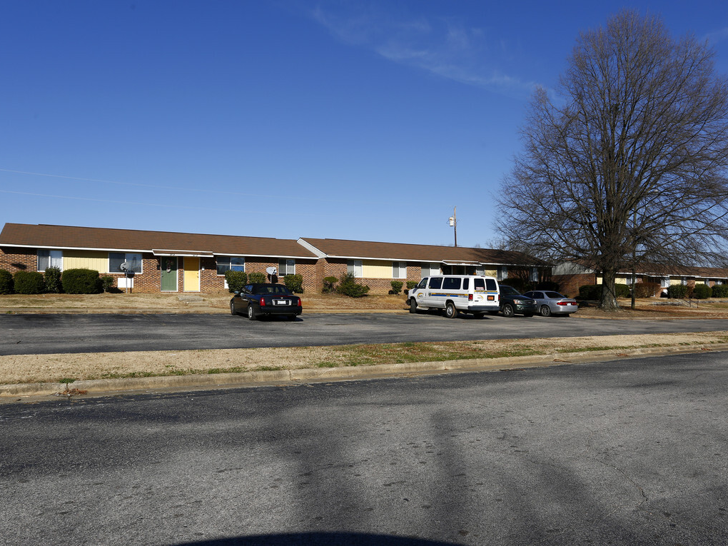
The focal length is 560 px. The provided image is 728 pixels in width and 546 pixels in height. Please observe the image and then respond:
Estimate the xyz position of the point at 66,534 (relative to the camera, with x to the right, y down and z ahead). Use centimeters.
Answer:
(-200, 176, 384)

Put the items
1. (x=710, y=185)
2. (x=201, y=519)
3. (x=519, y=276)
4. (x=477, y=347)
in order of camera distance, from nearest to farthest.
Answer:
(x=201, y=519) < (x=477, y=347) < (x=710, y=185) < (x=519, y=276)

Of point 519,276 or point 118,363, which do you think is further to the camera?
point 519,276

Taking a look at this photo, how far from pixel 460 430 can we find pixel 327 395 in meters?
2.61

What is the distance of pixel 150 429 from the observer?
254 inches

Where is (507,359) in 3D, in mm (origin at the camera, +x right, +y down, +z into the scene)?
(3263, 1969, 12591)

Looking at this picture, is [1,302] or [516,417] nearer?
[516,417]

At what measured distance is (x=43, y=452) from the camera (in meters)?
5.56

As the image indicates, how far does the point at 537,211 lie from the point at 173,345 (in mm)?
26001

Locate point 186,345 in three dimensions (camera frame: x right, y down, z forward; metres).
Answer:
(-4.30, 1.77, 13.76)

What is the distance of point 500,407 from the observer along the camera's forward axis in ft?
25.3

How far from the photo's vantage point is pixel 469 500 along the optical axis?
440cm

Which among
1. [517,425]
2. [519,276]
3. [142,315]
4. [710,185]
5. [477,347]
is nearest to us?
[517,425]

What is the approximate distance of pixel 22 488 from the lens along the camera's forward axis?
15.2 feet

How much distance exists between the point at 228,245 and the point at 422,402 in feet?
105

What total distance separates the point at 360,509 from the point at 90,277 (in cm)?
3039

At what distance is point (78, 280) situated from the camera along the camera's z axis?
99.9 ft

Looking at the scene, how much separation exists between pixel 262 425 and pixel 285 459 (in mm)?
1340

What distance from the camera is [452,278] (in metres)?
26.7

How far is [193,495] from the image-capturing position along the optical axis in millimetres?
4474

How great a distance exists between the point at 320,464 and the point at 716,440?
4.46 meters

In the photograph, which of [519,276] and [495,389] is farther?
[519,276]

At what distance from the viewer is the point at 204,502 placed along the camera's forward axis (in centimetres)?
435
